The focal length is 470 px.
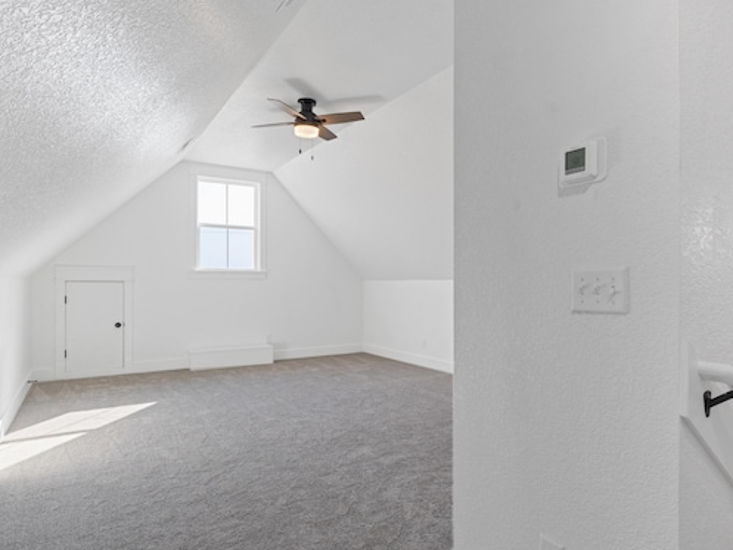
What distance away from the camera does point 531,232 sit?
1334 millimetres

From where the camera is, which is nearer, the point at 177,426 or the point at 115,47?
the point at 115,47

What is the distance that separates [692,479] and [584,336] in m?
0.39

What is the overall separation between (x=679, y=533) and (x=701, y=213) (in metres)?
0.72

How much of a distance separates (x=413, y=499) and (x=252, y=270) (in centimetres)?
504

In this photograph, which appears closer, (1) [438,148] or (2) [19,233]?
(2) [19,233]

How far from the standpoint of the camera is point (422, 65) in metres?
3.51

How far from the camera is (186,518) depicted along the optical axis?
2.25m

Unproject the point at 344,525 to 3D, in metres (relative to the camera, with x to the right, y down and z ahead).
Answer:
(-0.10, 1.15, 2.13)

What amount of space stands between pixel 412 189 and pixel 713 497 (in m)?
4.24

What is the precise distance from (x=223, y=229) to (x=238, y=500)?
4.92 metres

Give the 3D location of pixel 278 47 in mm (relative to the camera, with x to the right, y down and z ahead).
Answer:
(-584, -1525, 3220)

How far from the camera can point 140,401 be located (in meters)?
4.58

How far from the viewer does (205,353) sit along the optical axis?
6278mm

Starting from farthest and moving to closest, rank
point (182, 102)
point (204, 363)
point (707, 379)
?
point (204, 363) > point (182, 102) > point (707, 379)

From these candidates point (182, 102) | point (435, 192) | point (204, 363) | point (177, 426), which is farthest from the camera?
point (204, 363)

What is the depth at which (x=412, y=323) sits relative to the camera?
21.7 ft

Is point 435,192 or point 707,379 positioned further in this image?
point 435,192

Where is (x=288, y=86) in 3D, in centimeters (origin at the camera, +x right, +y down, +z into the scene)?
(-62, -152, 386)

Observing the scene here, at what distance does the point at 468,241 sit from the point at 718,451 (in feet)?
2.96

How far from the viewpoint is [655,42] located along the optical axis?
3.37 feet

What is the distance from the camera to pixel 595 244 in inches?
45.4

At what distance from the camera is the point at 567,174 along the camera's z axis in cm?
122
